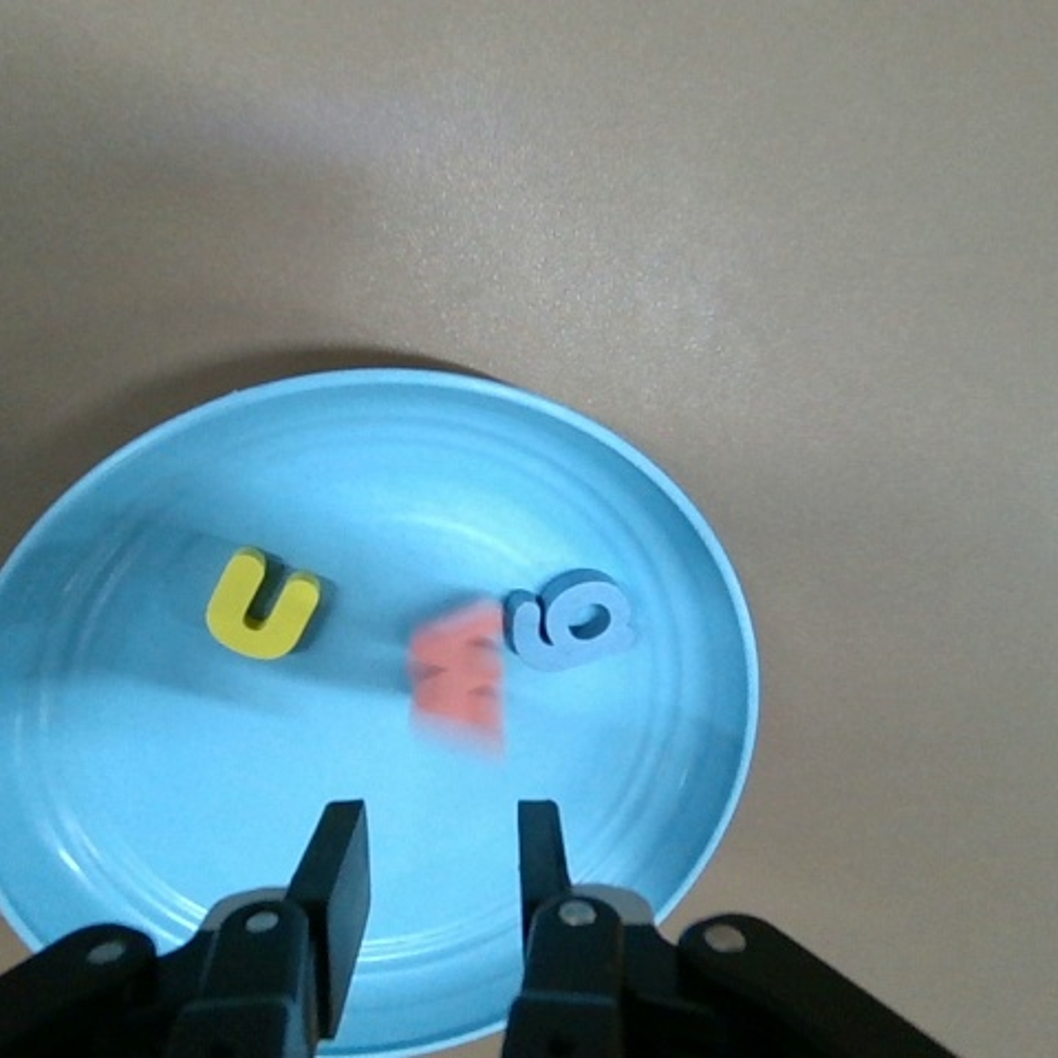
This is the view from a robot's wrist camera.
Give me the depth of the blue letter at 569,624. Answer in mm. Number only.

228

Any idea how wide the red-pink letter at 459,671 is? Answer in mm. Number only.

24

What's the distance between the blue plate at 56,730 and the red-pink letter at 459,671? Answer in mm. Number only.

100

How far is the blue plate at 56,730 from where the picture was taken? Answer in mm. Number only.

205

